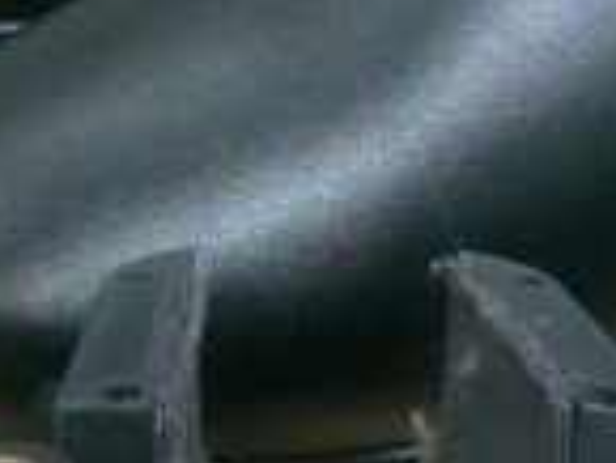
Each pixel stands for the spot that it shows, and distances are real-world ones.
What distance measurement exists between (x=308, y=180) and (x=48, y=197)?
2.9 cm

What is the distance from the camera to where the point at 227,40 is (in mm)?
112

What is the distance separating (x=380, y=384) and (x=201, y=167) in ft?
0.104

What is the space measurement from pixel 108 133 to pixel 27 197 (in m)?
0.012

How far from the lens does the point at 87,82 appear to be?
12.3 centimetres

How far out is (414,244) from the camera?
10.3cm

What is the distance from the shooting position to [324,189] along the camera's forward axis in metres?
0.101

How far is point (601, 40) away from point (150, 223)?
0.059 meters

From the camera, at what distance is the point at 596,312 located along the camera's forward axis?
0.375 ft

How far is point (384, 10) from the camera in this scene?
0.110 meters

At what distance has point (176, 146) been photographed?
103 mm

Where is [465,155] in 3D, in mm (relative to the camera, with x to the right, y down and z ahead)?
(17, -8, 104)

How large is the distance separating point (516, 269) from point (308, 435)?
0.030 metres

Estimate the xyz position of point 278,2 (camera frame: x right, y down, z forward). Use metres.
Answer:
(-0.004, -0.027, 0.114)

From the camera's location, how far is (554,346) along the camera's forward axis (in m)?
0.083

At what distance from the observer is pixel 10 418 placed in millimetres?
100

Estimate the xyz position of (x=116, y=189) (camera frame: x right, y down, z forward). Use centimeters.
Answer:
(-2.1, -0.5, 10.1)
